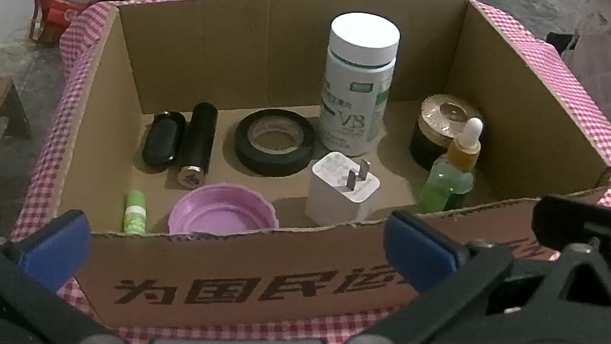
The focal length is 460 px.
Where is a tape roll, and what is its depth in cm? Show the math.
Pixel: (258, 155)
Opposite edges: (234, 142), (314, 142)
Size in the image = 314 − 234 = 80 px
Physical size ≈ 6.4 cm
Distance from the camera = focal length × physical size ÷ size in the image = 460 × 6.4 ÷ 80 = 36.8 cm
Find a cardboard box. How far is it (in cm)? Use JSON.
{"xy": [241, 53], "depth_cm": 37.6}
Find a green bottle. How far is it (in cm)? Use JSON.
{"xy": [448, 186], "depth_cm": 27.7}
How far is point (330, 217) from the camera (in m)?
0.298
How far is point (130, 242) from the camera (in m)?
0.187
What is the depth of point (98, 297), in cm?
22.4
